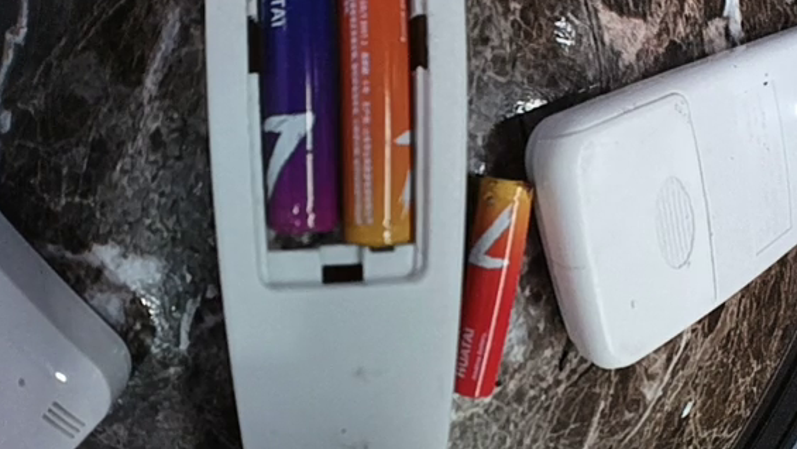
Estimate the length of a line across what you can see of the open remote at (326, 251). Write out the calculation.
Actual size ~ 3.5 cm
Opposite edges: (217, 251), (464, 251)
Size in the image = 464 - 217 = 247 px
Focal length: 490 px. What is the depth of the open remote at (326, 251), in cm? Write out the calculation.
Distance from the camera = focal length * actual size / size in the image = 490 * 3.5 / 247 = 6.9 cm
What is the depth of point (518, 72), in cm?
8.7
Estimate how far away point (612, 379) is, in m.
0.106
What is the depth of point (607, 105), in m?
0.076
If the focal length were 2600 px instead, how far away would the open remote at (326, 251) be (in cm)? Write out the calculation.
Distance from the camera = focal length * actual size / size in the image = 2600 * 3.5 / 247 = 36.8 cm
